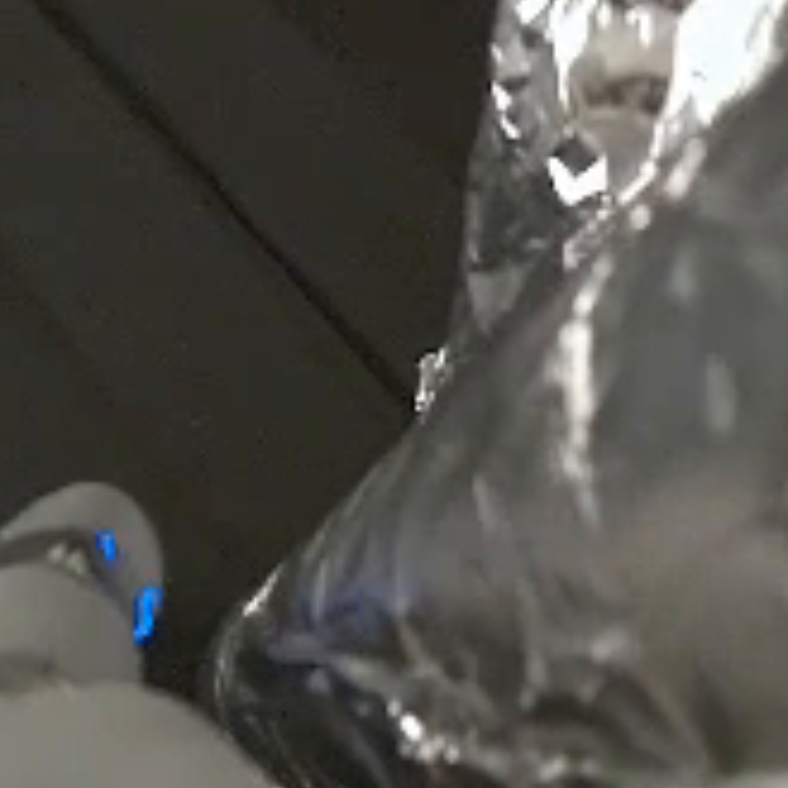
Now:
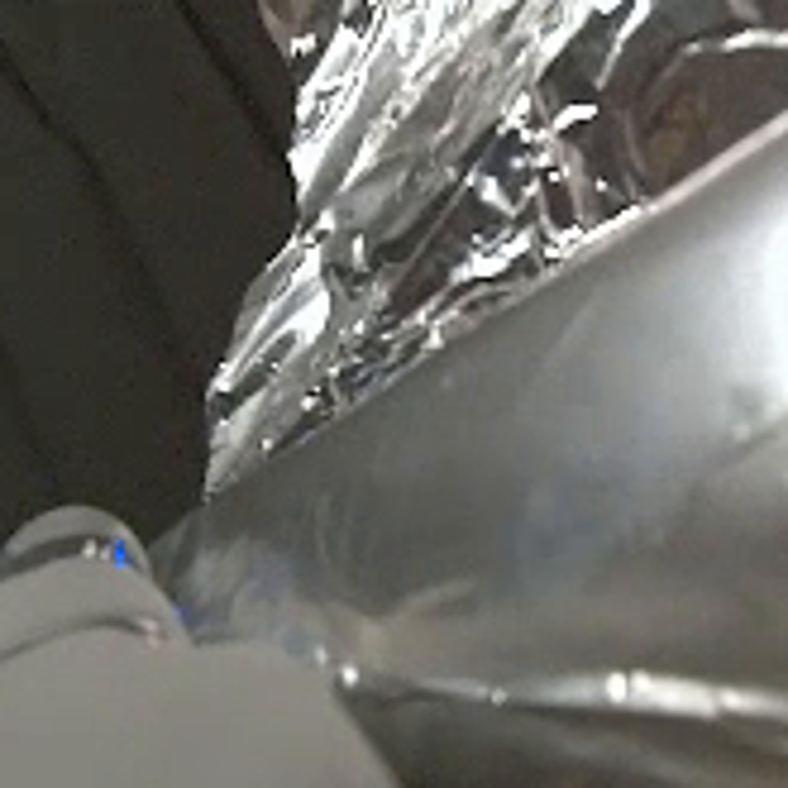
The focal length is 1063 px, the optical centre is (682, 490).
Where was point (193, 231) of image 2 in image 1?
[29, 181]
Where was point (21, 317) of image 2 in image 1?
out of view
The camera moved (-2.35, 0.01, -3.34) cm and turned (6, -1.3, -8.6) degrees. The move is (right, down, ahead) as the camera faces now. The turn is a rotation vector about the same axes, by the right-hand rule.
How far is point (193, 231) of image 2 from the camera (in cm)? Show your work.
In image 1: (29, 181)
Lens distortion: small, but non-square pixels can throw off triangulation
Estimated depth ≈ 58.3 cm
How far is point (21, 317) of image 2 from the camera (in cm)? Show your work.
In image 1: out of view, so can't triangulate
Estimated depth ≈ 57.5 cm
